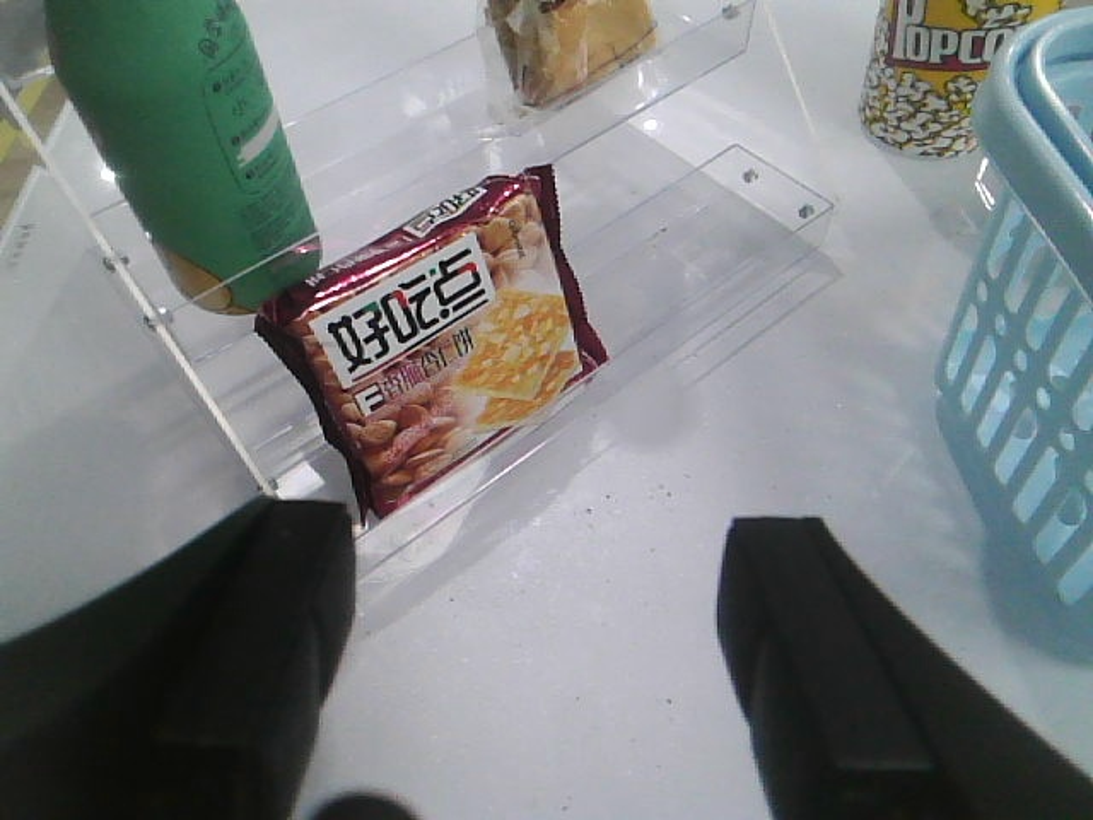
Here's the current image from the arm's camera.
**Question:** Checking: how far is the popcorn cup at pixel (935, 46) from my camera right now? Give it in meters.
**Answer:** Depth: 0.493 m.

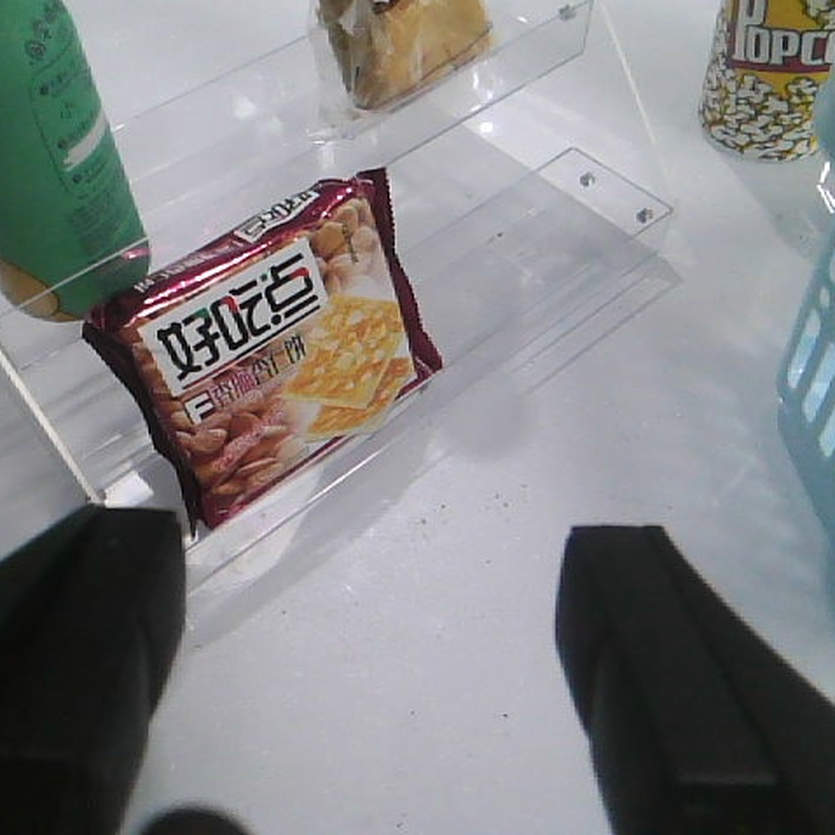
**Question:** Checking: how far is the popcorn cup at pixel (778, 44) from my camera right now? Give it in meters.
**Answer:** Depth: 0.493 m.

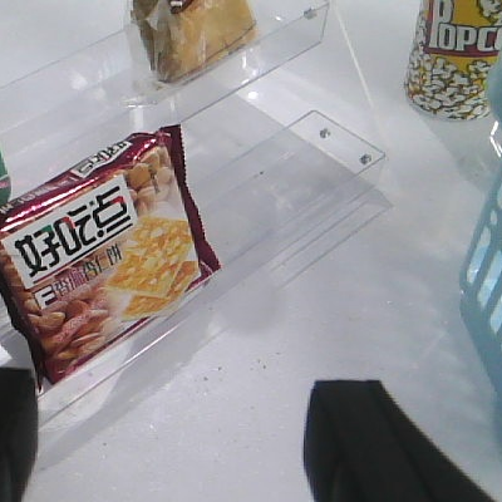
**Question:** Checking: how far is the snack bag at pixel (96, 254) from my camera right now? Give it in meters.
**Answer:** Depth: 0.364 m.

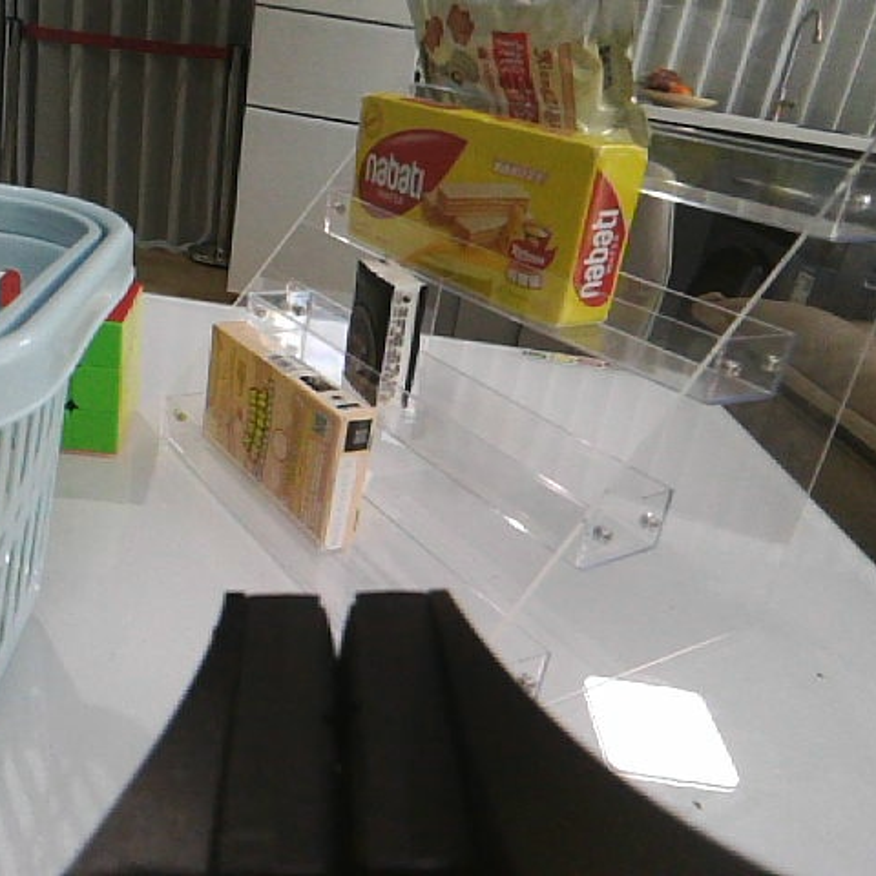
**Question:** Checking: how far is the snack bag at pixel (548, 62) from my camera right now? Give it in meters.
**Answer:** Depth: 0.489 m.

